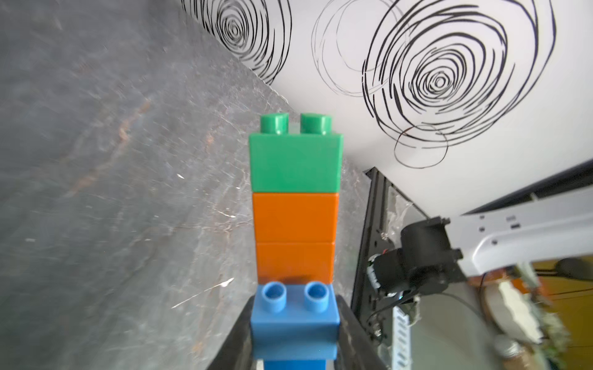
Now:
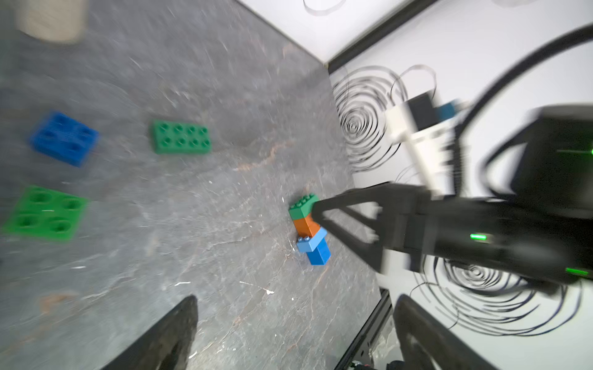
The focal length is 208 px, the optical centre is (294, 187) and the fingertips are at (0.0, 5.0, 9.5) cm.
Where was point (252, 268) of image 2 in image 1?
[182, 280]
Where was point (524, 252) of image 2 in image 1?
out of view
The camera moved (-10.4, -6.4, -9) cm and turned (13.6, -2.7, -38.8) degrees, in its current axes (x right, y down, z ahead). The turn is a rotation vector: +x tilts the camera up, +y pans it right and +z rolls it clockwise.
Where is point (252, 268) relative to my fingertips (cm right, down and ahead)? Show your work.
In image 1: (182, 280)
Lens distortion: small
Corrected for the turn = (182, 280) rotated by (-13.6, 2.7, 38.8) degrees = (133, 239)
Disparity in x = 133 - 252 = -119 px
Pixels from centre = 133 - 294 = -161 px
Depth = (focal length * move right - pixels from centre * move ahead) / disparity = (208 * (-10.4) - (-161) * (-9)) / (-119) = (-2163.2 - 1449) / (-119) = -3612.2 / (-119) = 30.4 cm
Right of the camera: about -6.1 cm
Down from the camera: about 11.1 cm
From the fingertips = (right, down, depth) - fingertips = (-6.1, 11.1, 30.4) - (0.0, 5.0, 9.5) = (-6.1, 6.1, 20.9) cm
Would closing now pinch that exact spot? no
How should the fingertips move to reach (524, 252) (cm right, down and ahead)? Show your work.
In image 1: out of view, so can't triangulate
Depth by eye: about 15.5 cm
Right of the camera: about 17.3 cm
Down from the camera: about 4.5 cm
From the fingertips = (right, down, depth) - fingertips = (17.3, 4.5, 15.5) - (0.0, 5.0, 9.5) = (17.3, -0.5, 6.0) cm
Would closing now pinch that exact spot? no
